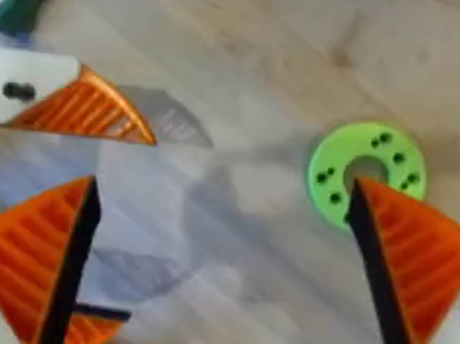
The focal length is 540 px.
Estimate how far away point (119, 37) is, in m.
0.451
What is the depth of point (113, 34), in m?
0.452
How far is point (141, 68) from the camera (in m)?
0.451
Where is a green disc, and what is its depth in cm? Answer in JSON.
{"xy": [362, 146], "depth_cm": 41.6}
